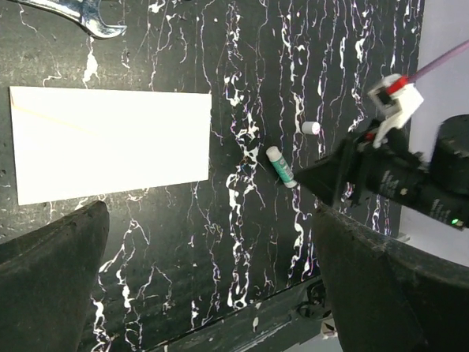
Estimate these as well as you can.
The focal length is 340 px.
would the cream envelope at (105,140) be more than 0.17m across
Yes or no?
No
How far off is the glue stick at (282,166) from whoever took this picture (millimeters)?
It's roughly 515mm from the lens.
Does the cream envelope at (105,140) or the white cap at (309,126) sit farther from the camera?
My answer is the white cap.
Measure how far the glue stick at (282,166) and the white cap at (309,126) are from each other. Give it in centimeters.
Roughly 8.3cm in a straight line.
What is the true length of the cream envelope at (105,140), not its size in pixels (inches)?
Around 8.5in, longest side.
